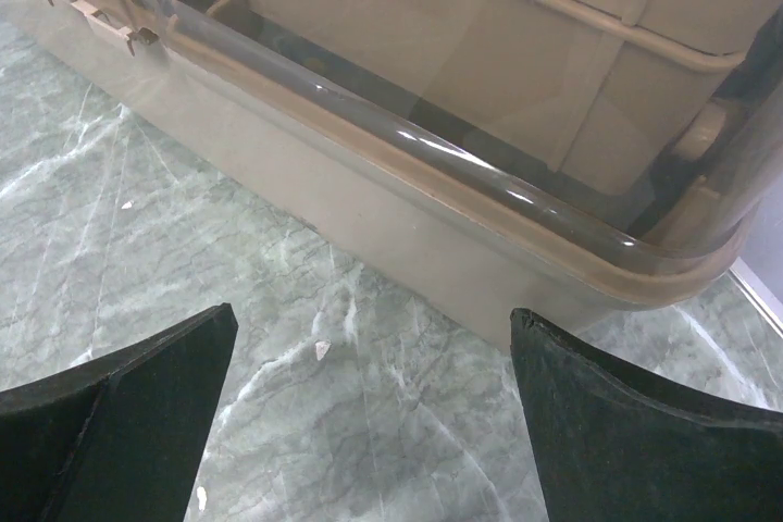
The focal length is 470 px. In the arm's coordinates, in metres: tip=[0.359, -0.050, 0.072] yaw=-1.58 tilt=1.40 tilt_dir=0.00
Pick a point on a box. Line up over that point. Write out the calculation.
Box: pixel (438, 206)
Where the gripper would land: (377, 377)
Offset right in the picture ≈ 0.020 m
Offset up in the picture ≈ 0.018 m
Picture right, in the arm's axes = (cos(yaw), sin(yaw)) = (cos(-1.58), sin(-1.58)) = (-0.009, -1.000)
Picture up, in the arm's axes = (-sin(yaw), cos(yaw)) = (1.000, -0.009)
Move = offset right × picture right + offset up × picture up = 0.020 × (-0.009, -1.000) + 0.018 × (1.000, -0.009) = (0.018, -0.020) m
Target = tip + move = (0.359, -0.050) + (0.018, -0.020) = (0.377, -0.070) m
Length of the move = √(0.018² + (-0.020)²) = 0.027 m
Lined up already (within 0.02 m)? 0.027 ≥ 0.02, so no
